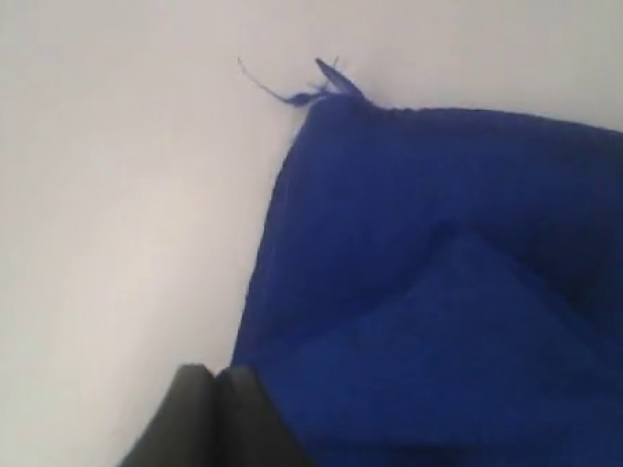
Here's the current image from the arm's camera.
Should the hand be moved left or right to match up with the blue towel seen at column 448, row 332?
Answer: right
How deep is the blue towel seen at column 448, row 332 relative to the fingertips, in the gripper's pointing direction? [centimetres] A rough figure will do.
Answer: 9
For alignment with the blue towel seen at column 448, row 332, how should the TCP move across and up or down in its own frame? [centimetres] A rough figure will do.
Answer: 7 to the right / 3 down
